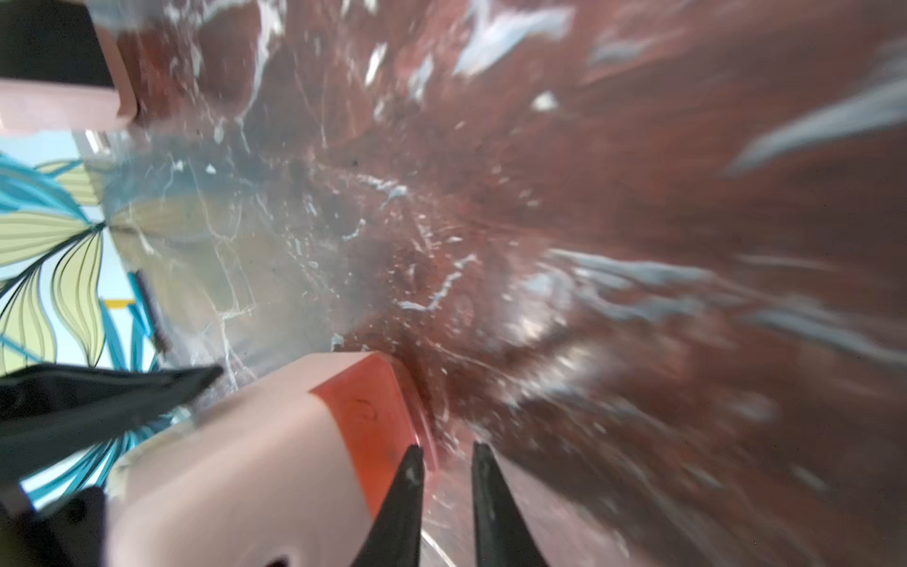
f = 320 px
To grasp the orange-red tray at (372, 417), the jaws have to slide left.
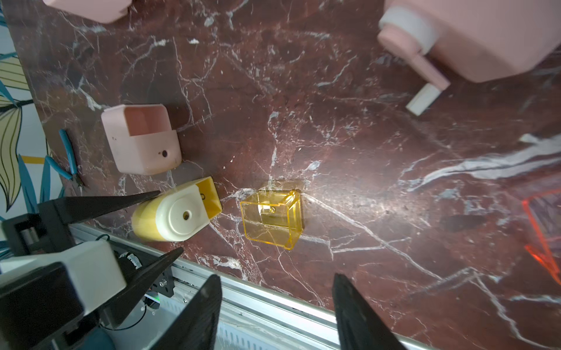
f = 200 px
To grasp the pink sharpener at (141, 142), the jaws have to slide left.
